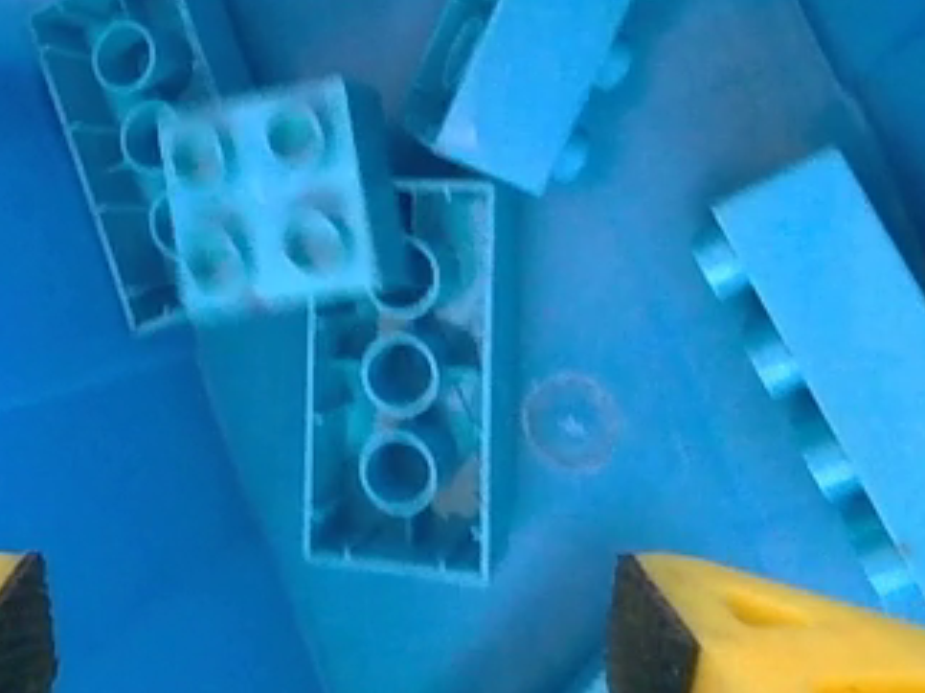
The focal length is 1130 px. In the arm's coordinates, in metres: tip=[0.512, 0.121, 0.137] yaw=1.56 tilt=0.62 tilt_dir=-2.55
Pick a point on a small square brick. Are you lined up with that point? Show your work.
Small square brick: at (271, 194)
Where the gripper would land, going straight down: (566, 410)
Offset right in the image ~ -0.036 m
Offset up in the image ~ 0.037 m
Image right, in the arm's axes = (cos(yaw), sin(yaw)) = (cos(1.56), sin(1.56)) = (0.011, 1.000)
Image up, in the arm's axes = (-sin(yaw), cos(yaw)) = (-1.000, 0.011)
Move = offset right * image right + offset up * image up = -0.036 * (0.011, 1.000) + 0.037 * (-1.000, 0.011) = (-0.037, -0.036) m
New position = tip + move = (0.512, 0.121) + (-0.037, -0.036) = (0.475, 0.085) m
Distance to move = sqrt((-0.037)**2 + (-0.036)**2) = 0.052 m
Lined up (within 0.02 m)? 0.052 >= 0.02, so no
